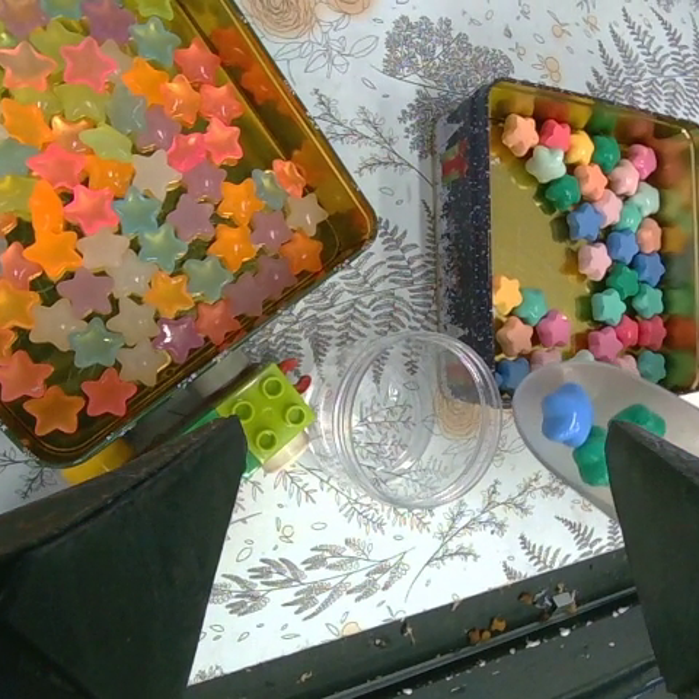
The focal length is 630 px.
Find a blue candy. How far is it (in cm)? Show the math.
Location: (564, 407)
Opposite edges: (567, 383), (567, 446)
Span in pixels = 446 - 383 = 63 px
Physical span ~ 2.3 cm
Depth = focal length * physical span / span in pixels = 630 * 2.3 / 63 = 23.0 cm
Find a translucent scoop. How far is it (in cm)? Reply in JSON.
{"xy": [696, 433], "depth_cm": 25.0}
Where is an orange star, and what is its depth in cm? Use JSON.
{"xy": [54, 408], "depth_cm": 26.0}
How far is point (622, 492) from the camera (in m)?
0.14
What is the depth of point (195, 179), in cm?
29.1
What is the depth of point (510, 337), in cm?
36.1
